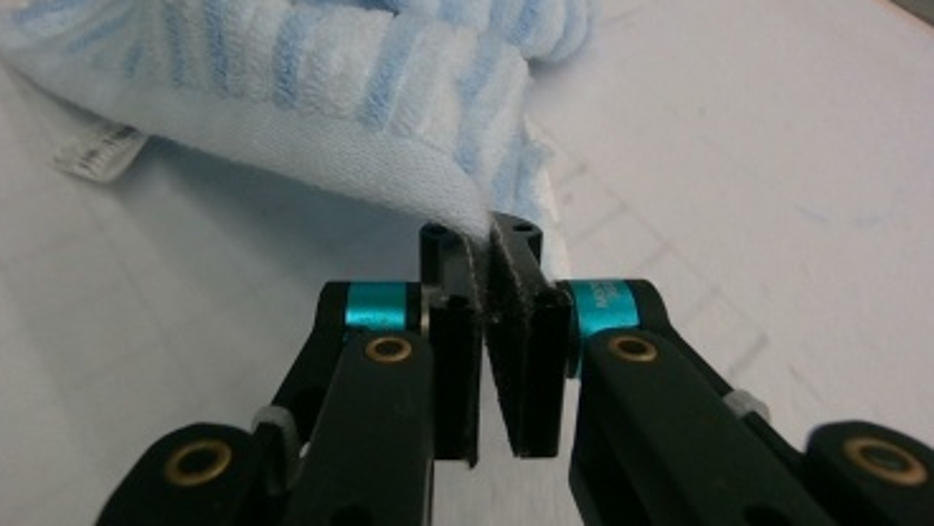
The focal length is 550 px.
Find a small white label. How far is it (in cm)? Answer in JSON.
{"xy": [100, 151], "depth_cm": 16.1}
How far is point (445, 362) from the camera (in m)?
0.079
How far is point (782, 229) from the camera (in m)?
0.196
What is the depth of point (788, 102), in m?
0.242
